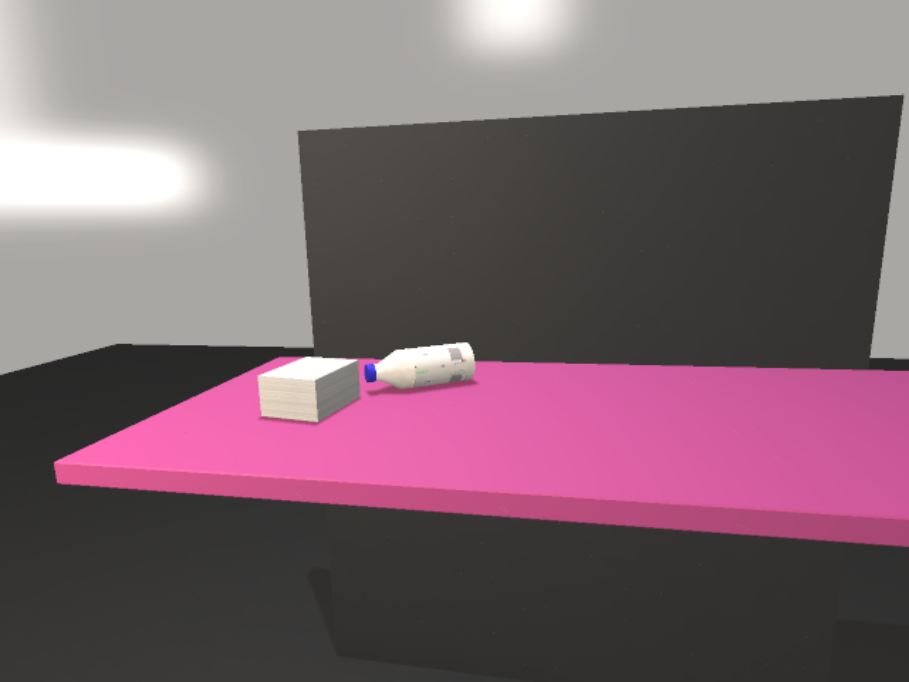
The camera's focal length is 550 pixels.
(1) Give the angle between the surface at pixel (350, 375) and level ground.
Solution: 90°
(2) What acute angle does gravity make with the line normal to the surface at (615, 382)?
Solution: 0°
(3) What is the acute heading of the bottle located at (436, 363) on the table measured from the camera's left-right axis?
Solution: 23°
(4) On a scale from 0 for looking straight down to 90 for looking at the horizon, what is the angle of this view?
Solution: 78°
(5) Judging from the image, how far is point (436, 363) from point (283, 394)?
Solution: 10.1 inches
